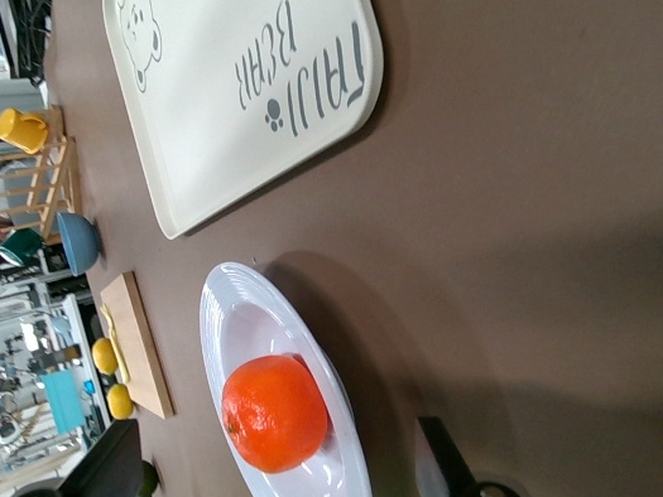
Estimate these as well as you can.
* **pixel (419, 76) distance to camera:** 8 inches
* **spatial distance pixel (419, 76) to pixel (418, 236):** 3 inches
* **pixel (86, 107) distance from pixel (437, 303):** 30 inches
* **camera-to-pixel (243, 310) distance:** 14 inches
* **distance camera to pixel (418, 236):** 9 inches
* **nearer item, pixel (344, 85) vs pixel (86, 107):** pixel (344, 85)
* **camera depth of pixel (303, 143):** 11 inches
